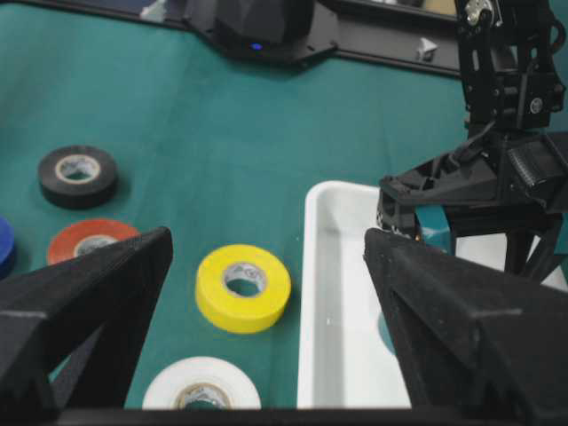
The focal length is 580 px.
- Work out how far the yellow roll located at (241,286) is from the surface at (298,246). Give it in centimetres. A rough figure will do. Write numbers in words.
- Seven centimetres
- How far apart are the surface at (231,141) and the surface at (366,35) in real space, point to point? Give it in centimetres. A rough figure will do. Write numbers in words.
- Thirty-three centimetres
- Determine whether the yellow roll located at (241,286) is located at a distance greater than 20 centimetres from the camera. True or false?
- True
- What's the spatial distance between the surface at (304,333) and the case wall located at (311,294)? Give it in centimetres. A rough figure will do. Write numbers in words.
- Three centimetres
